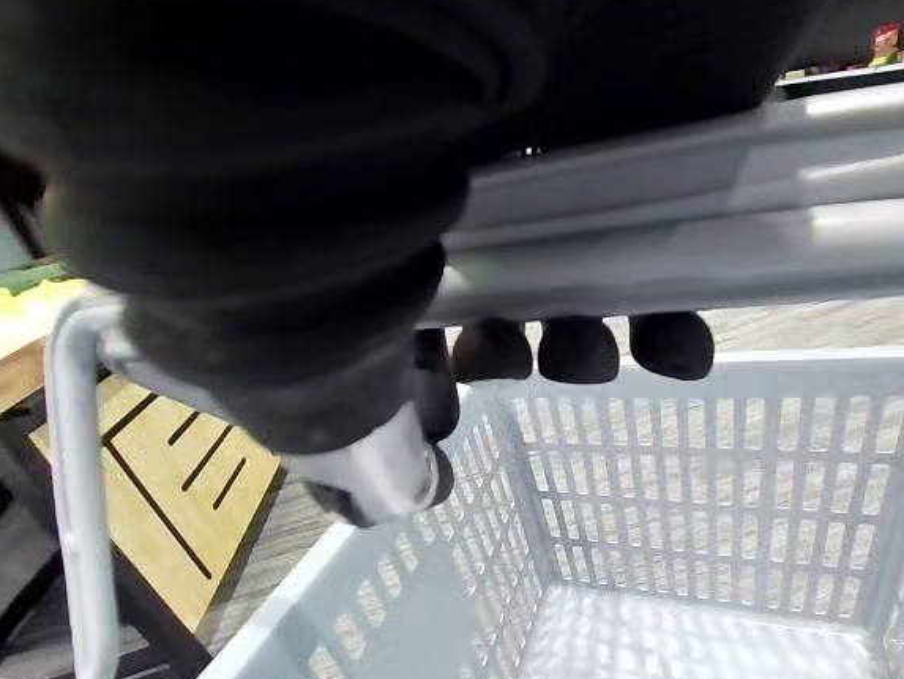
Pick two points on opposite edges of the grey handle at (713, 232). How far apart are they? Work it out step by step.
Real size ≈ 2.9 cm
Edges: (705, 126), (720, 307)
Size in the image = √((720 - 705)² + (307 - 126)²) = 182 px
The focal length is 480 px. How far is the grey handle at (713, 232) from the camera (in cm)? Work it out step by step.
Distance from the camera = focal length · real size / size in the image = 480 · 2.9 / 182 = 7.6 cm
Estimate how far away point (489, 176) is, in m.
0.078
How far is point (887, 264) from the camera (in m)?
0.071
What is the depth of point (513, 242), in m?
0.086
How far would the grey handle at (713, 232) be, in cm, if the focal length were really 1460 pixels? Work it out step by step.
Distance from the camera = focal length · real size / size in the image = 1460 · 2.9 / 182 = 23.3 cm
